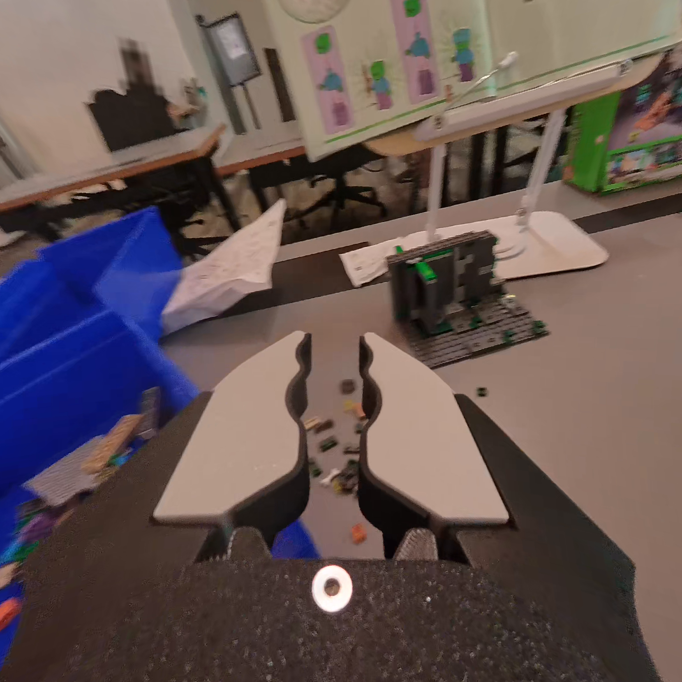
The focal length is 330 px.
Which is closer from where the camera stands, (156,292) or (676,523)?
(676,523)

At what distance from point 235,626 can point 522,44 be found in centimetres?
46.5

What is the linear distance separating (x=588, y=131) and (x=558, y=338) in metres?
0.393

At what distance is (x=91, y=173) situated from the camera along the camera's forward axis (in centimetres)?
157.0

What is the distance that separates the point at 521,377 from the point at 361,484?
27.1 cm

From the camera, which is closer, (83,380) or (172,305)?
(83,380)

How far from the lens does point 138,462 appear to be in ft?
0.230

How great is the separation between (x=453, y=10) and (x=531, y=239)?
0.872ft

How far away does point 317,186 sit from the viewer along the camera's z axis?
329.0 cm

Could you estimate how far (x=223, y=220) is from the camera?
3.135 meters

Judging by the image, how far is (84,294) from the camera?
22.93 inches

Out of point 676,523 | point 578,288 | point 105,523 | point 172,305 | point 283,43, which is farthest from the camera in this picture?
point 172,305

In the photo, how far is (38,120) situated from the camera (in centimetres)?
375.0

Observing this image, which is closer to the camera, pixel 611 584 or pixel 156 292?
pixel 611 584

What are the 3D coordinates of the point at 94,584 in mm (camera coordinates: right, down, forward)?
(-39, 38, 49)

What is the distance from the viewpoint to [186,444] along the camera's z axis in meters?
0.075

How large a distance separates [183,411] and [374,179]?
11.147 feet

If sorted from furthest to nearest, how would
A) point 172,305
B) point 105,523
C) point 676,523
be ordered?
point 172,305 > point 676,523 > point 105,523

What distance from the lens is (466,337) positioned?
1.120ft

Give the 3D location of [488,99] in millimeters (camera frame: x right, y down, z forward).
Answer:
(141, -229, 333)

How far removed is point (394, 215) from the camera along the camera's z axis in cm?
240.9

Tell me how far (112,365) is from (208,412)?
330mm

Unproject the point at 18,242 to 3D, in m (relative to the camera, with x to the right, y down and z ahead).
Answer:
(-3.900, -1.170, 4.041)
